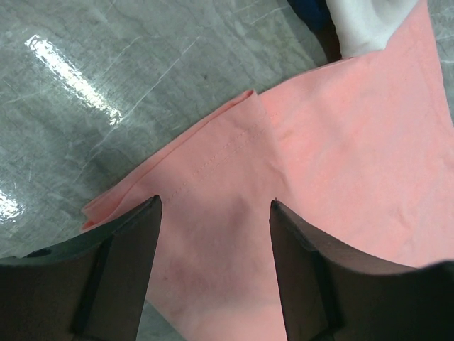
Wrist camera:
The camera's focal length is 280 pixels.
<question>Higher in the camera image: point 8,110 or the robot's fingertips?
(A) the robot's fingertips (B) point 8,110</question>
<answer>(B)</answer>
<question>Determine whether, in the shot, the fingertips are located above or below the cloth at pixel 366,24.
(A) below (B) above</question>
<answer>(A)</answer>
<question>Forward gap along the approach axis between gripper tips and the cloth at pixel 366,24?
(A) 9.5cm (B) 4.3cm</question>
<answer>(A)</answer>
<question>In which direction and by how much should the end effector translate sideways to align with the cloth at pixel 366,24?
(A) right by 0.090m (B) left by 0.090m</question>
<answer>(A)</answer>
